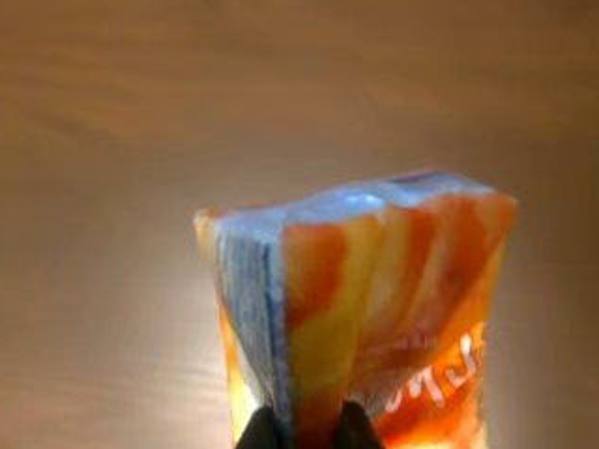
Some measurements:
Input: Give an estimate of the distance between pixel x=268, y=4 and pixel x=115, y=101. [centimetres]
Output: Close to 10.6 cm.
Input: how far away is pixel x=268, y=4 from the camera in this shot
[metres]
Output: Pixel x=268, y=4 sits about 0.331 m away.
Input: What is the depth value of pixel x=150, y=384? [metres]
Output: Maybe 0.392 m.
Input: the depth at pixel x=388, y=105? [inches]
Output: Estimated at 13.1 in.
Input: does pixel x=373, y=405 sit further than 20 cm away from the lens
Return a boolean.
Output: false
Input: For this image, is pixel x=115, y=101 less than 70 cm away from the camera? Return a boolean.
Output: true
